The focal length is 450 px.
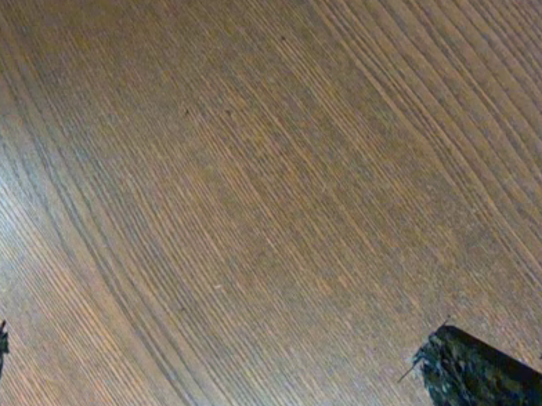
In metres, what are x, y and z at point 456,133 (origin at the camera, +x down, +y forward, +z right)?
(-0.031, 0.206, 0.081)

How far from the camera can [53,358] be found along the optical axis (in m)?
0.226

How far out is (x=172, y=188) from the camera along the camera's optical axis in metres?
0.216

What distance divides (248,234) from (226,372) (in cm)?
6.9

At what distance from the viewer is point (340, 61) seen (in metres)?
0.207

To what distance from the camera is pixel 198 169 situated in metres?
0.215

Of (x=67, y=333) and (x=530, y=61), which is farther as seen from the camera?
(x=67, y=333)

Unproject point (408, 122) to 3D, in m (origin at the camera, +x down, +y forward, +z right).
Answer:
(-0.036, 0.207, 0.061)

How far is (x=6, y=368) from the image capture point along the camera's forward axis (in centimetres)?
22.8

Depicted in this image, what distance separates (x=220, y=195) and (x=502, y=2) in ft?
0.493

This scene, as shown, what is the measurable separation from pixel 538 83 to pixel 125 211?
0.643 feet

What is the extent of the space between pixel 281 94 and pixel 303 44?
25mm

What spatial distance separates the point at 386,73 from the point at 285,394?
15.7cm

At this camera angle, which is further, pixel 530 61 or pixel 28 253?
pixel 28 253

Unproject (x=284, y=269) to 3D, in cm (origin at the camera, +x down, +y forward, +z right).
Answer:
(3.1, 21.5, 0.6)

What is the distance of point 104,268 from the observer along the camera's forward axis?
22.1 cm

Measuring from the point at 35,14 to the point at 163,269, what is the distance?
147mm

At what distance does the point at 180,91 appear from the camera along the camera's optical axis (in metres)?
0.213

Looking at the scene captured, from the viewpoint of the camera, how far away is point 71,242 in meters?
0.221

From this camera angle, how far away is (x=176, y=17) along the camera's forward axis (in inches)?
8.30
